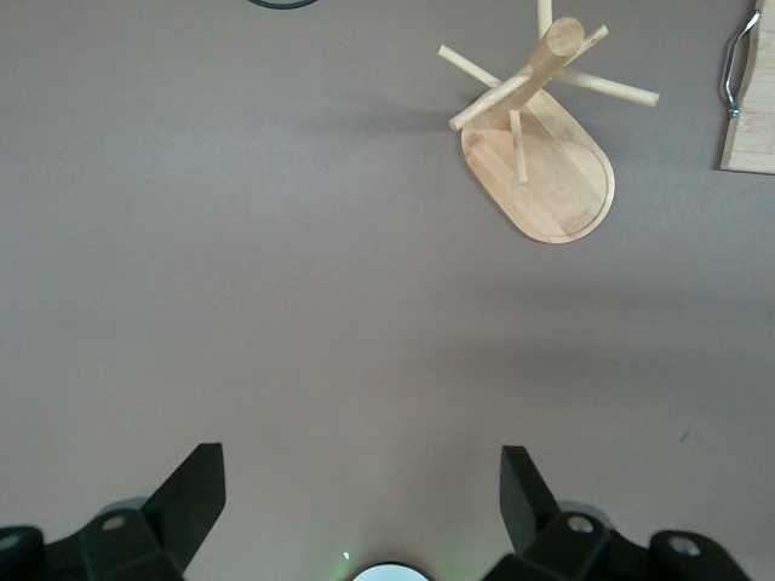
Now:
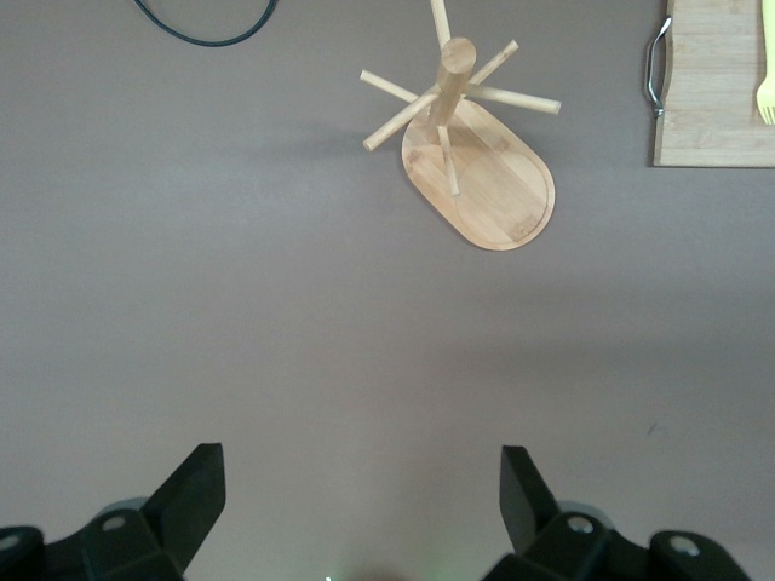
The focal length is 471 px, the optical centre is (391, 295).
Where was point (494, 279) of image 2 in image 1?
[542, 271]
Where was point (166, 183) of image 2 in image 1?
[218, 146]
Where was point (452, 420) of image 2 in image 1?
[485, 410]
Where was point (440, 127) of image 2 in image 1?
[512, 112]
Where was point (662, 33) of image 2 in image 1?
[748, 28]
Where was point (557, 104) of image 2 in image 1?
[655, 97]
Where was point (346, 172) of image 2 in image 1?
[403, 150]
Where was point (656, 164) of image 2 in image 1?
[724, 167]
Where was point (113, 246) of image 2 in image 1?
[159, 206]
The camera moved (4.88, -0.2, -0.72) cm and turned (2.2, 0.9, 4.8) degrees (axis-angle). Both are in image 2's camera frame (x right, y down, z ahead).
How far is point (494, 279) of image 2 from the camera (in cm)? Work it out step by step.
In image 1: (542, 271)
Lens distortion: small
Without the rotation = (542, 271) rotated by (-2.2, -0.9, -4.8) degrees = (532, 277)
Parallax in x = 532 - 494 = 38 px
Pixels from centre = 532 - 391 = 141 px
Depth = (focal length * move right - pixels from centre * move ahead) / parallax = (471 * 4.88 - 141 * (-0.72)) / 38 = (2298.48 - (-101.52)) / 38 = 2400 / 38 = 63.2 cm
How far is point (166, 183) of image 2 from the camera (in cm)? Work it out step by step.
In image 1: (218, 146)
Lens distortion: small
Without the rotation = (218, 146) rotated by (-2.2, -0.9, -4.8) degrees = (200, 180)
Parallax in x = 200 - 166 = 34 px
Pixels from centre = 200 - 391 = -191 px
Depth = (focal length * move right - pixels from centre * move ahead) / parallax = (471 * 4.88 - (-191) * (-0.72)) / 34 = (2298.48 - 137.52) / 34 = 2160.96 / 34 = 63.6 cm
